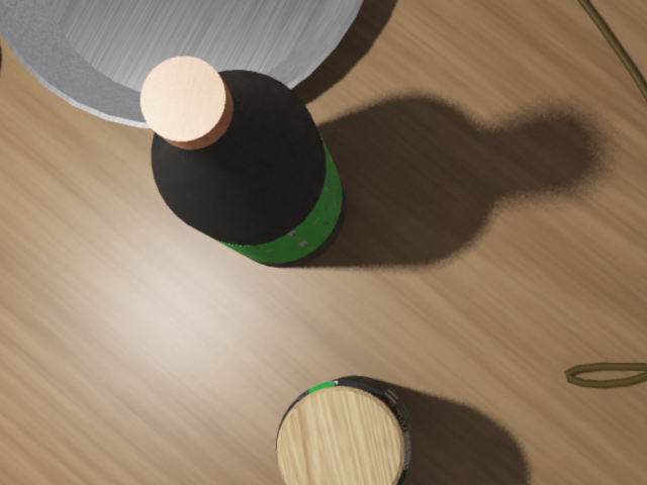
the bottle at pixel (243, 162) z distance from camera = 47.2 cm
the jar at pixel (345, 434) z distance from camera = 55.5 cm
the spot at (152, 0) z distance from camera = 72.2 cm
